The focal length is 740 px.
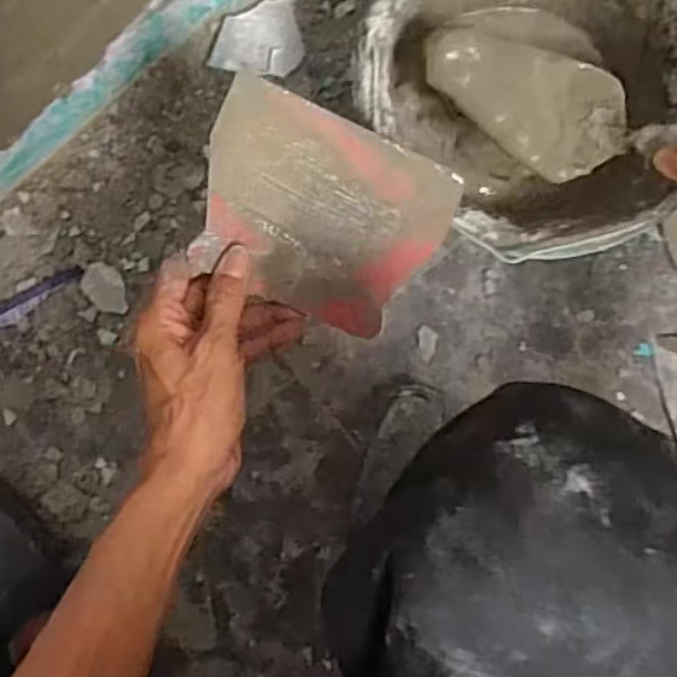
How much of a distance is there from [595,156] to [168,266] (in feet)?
1.05

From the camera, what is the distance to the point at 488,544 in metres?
0.26

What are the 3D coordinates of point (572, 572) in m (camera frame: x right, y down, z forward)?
(0.072, 0.072, 0.253)

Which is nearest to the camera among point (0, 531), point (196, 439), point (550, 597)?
point (550, 597)

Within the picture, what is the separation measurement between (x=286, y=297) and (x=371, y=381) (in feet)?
0.87

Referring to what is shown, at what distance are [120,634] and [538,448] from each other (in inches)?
9.68

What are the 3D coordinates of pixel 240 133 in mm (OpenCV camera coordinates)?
(-64, -134, 470)

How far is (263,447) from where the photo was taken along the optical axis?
2.409 feet

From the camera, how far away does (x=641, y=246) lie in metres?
0.74

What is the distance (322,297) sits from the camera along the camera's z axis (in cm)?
49.8

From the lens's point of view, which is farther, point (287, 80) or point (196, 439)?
point (287, 80)

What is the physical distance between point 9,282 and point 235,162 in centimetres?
38.1

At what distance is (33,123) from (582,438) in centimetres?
56.2

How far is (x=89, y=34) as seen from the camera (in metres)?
0.58

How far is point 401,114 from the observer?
2.069 ft

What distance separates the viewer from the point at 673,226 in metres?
0.73

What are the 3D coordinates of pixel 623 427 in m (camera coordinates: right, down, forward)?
(0.103, 0.031, 0.289)

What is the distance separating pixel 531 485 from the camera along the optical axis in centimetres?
26.2

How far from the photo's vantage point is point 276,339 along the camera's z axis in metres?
0.50

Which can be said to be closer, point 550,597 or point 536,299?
point 550,597

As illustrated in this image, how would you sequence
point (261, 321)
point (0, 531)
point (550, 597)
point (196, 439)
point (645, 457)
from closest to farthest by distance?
point (550, 597) < point (645, 457) < point (196, 439) < point (261, 321) < point (0, 531)

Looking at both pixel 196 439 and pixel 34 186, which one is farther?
pixel 34 186

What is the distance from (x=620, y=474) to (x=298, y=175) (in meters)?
0.29
